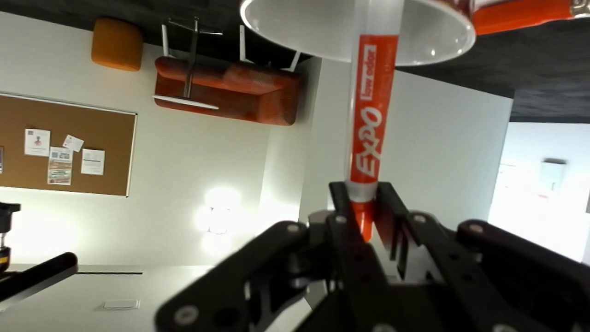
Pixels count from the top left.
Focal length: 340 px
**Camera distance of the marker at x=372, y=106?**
0.5ft

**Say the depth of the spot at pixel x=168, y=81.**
13.8ft

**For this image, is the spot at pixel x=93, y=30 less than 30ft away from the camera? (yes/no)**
yes

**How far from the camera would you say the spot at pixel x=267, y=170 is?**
16.1ft

